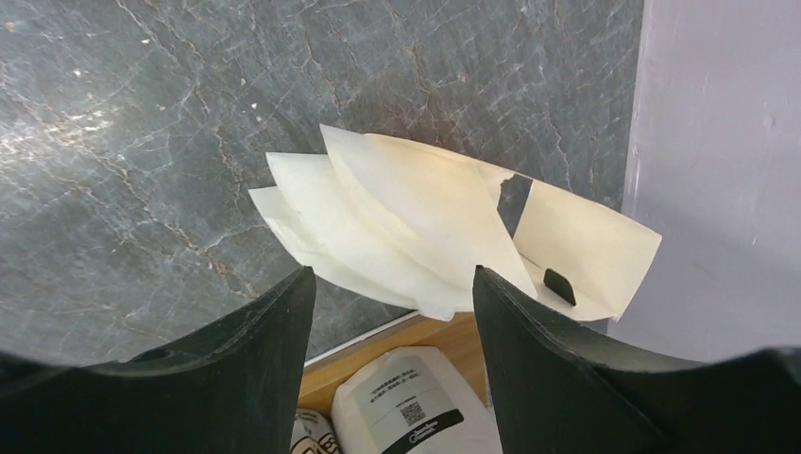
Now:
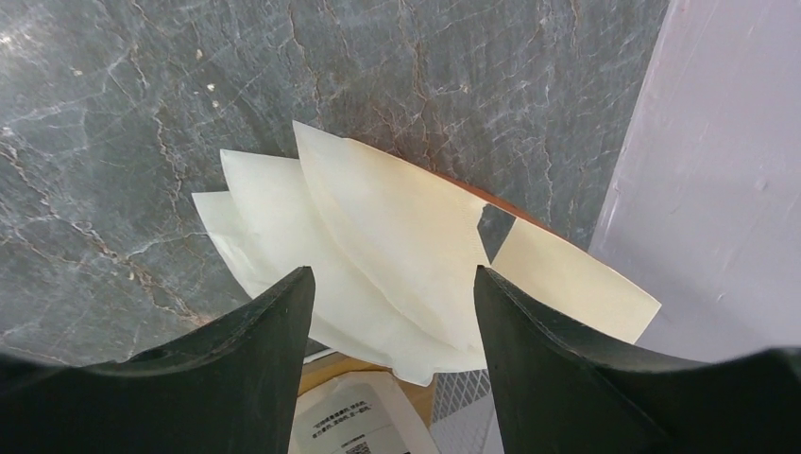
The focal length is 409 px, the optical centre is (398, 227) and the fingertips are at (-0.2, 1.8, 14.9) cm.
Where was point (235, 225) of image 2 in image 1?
[283, 210]
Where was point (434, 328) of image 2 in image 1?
[452, 276]
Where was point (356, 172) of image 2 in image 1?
[377, 162]
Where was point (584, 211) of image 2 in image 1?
[606, 179]
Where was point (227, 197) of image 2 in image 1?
[275, 190]
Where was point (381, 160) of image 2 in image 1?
[397, 149]
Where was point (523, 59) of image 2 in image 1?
[512, 45]
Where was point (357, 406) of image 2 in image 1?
[408, 373]
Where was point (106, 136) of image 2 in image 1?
[183, 153]
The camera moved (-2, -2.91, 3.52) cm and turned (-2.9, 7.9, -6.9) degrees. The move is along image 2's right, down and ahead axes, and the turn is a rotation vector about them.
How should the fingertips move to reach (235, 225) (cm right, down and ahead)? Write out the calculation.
Match in image 1: (283, 210)
Lens distortion: small
Corrected for the turn = (283, 210) rotated by (2.9, -7.9, 6.9) degrees = (223, 170)
Parallax in y = 170 - 225 = -55 px
Pixels from centre = 170 - 227 = -57 px
Depth = (focal length * move down - pixels from centre * move ahead) / parallax = (409 * (-2.91) - (-57) * 3.52) / (-55) = (-1190.19 - (-200.64)) / (-55) = -989.55 / (-55) = 18.0 cm
Right of the camera = (x - centre x) * depth / focal length = (235 - 398) * 18.0 / 409 = -7.2 cm
Down from the camera = (y - centre y) * depth / focal length = (225 - 227) * 18.0 / 409 = -0.1 cm
From the fingertips = (right, down, depth) - fingertips = (-7.2, -0.1, 18.0) - (-0.2, 1.8, 14.9) = (-7.0, -1.9, 3.1) cm
Between the fingers? no
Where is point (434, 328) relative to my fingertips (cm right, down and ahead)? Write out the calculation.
Match in image 1: (452, 276)
Lens distortion: small
Corrected for the turn = (452, 276) rotated by (2.9, -7.9, 6.9) degrees = (390, 258)
Parallax in y = 258 - 328 = -70 px
Pixels from centre = 258 - 227 = 31 px
Depth = (focal length * move down - pixels from centre * move ahead) / parallax = (409 * (-2.91) - 31 * 3.52) / (-70) = (-1190.19 - 109.12) / (-70) = -1299.31 / (-70) = 18.6 cm
Right of the camera = (x - centre x) * depth / focal length = (434 - 398) * 18.6 / 409 = 1.6 cm
Down from the camera = (y - centre y) * depth / focal length = (328 - 227) * 18.6 / 409 = 4.6 cm
From the fingertips = (right, down, depth) - fingertips = (1.6, 4.6, 18.6) - (-0.2, 1.8, 14.9) = (1.8, 2.8, 3.7) cm
Between the fingers? no
